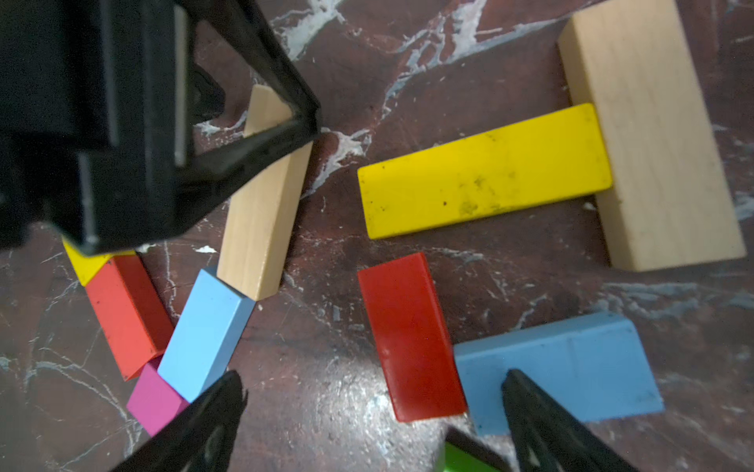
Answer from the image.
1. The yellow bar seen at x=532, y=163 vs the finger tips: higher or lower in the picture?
In the picture, the yellow bar seen at x=532, y=163 appears higher than the finger tips.
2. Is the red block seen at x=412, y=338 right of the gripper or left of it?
I'd say right.
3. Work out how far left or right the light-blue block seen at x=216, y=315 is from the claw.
Approximately 7.9 centimetres to the left.
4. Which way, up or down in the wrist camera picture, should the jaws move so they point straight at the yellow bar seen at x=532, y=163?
The gripper should go up.
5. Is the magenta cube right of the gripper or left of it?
Looks like left.
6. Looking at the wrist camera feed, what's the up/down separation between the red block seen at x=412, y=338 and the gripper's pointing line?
Roughly 0.3 centimetres up.
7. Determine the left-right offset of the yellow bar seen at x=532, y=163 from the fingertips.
It comes to 6.0 centimetres to the right.
